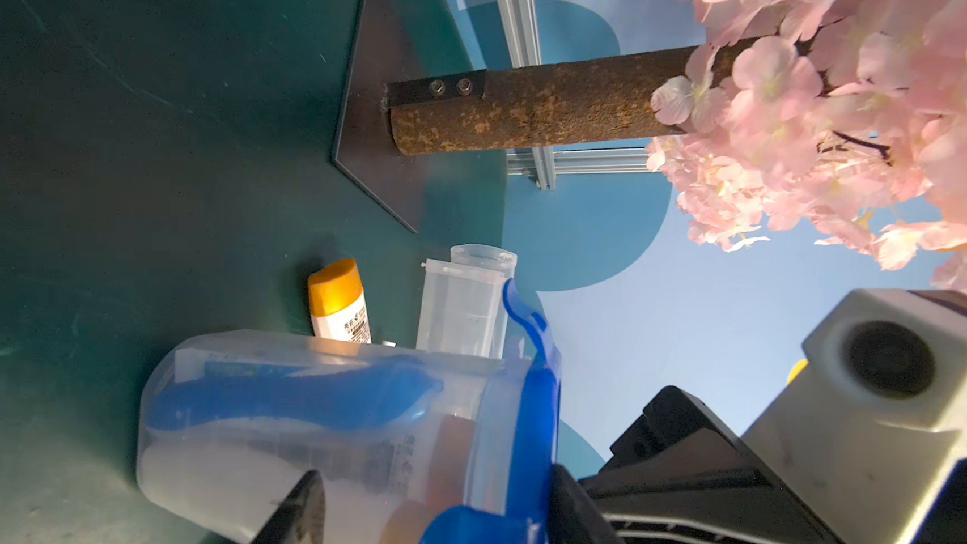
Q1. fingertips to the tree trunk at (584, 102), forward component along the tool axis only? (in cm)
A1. Around 19.4 centimetres.

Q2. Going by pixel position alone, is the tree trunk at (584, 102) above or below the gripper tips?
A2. Above.

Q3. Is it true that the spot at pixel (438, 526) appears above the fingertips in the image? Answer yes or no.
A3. No.

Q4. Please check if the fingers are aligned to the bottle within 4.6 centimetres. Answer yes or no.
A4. No.

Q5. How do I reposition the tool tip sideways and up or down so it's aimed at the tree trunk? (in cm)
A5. Right by 9.5 centimetres / up by 6.2 centimetres.

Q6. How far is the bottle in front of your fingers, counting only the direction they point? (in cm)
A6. Around 12.2 centimetres.

